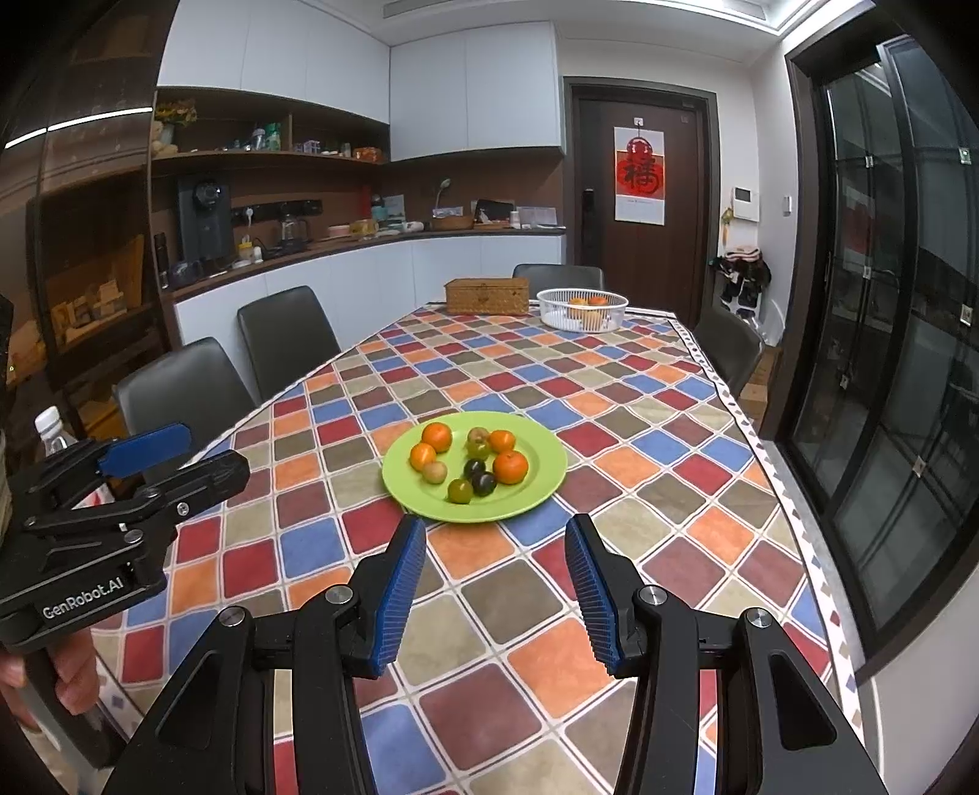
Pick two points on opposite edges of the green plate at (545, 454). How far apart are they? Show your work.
True size ~ 21.6 cm
Opposite edges: (382, 467), (566, 467)
Size in pixels = 566 - 382 = 184 px
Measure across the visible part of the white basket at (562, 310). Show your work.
True size ~ 22.9 cm
Opposite edges: (539, 307), (624, 313)
Size in pixels = sqrt((624 - 539)**2 + (313 - 307)**2) = 85 px
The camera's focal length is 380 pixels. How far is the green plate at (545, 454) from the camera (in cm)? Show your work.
Depth = focal length * true size / size in pixels = 380 * 21.6 / 184 = 44.6 cm
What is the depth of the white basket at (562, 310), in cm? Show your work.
Depth = focal length * true size / size in pixels = 380 * 22.9 / 85 = 102.4 cm
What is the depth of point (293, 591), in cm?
29.2
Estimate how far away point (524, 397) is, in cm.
62.5
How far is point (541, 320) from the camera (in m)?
1.056
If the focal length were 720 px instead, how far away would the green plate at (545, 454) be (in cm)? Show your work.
Depth = focal length * true size / size in pixels = 720 * 21.6 / 184 = 84.5 cm
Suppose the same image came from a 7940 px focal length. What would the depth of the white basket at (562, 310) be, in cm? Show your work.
Depth = focal length * true size / size in pixels = 7940 * 22.9 / 85 = 2139.1 cm
